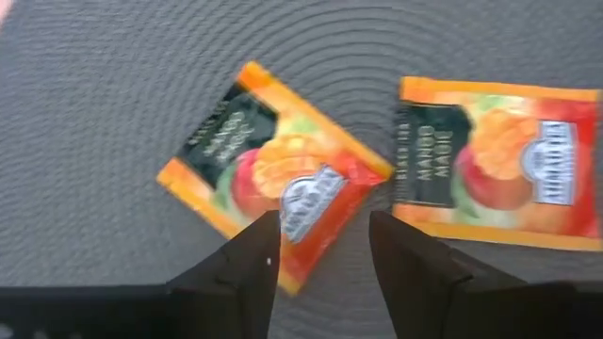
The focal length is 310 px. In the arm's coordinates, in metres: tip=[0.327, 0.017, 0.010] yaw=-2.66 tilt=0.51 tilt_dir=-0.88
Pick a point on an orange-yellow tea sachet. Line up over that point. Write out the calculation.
Orange-yellow tea sachet: pixel (268, 158)
Where the gripper would land: (329, 222)
Offset right in the image ≈ -0.025 m
Offset up in the image ≈ 0.026 m
Image right, in the arm's axes = (cos(yaw), sin(yaw)) = (cos(-2.66), sin(-2.66)) = (-0.886, -0.463)
Image up, in the arm's axes = (-sin(yaw), cos(yaw)) = (0.463, -0.886)
Move = offset right * image right + offset up * image up = -0.025 * (-0.886, -0.463) + 0.026 * (0.463, -0.886) = (0.034, -0.011) m
Target = tip + move = (0.327, 0.017) + (0.034, -0.011) = (0.361, 0.006) m
Length of the move = sqrt(0.034^2 + (-0.011)^2) = 0.036 m
Lined up to begin with (within 0.02 m)? 0.036 >= 0.02, so no
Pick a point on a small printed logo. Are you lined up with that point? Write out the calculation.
Small printed logo: pixel (311, 192)
Where the gripper would land: (329, 222)
Offset right in the image ≈ -0.007 m
Offset up in the image ≈ 0.011 m
Image right, in the arm's axes = (cos(yaw), sin(yaw)) = (cos(-2.66), sin(-2.66)) = (-0.886, -0.463)
Image up, in the arm's axes = (-sin(yaw), cos(yaw)) = (0.463, -0.886)
Move = offset right * image right + offset up * image up = -0.007 * (-0.886, -0.463) + 0.011 * (0.463, -0.886) = (0.011, -0.007) m
Target = tip + move = (0.327, 0.017) + (0.011, -0.007) = (0.338, 0.010) m
Length of the move = sqrt(0.011^2 + (-0.007)^2) = 0.013 m
Lined up (within 0.02 m)? 0.013 < 0.02, so yes
